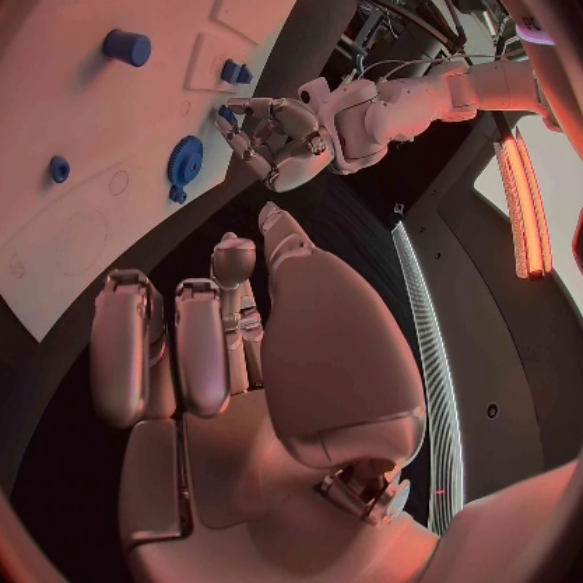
So which is further, the blue gear seen at (183, 161) or pixel (154, 151)?
Answer:
blue gear seen at (183, 161)
What's the range from the camera to pixel (253, 74)? [centimeters] A rough figure will do.
Answer:
21
Now find how far pixel (154, 151) is from the blue gear seen at (183, 161). [centimeters] A rough figure will do.
Answer:
5
Can you estimate how far pixel (253, 74) is from pixel (217, 147)? [centimeters] A rough figure will do.
Answer:
12
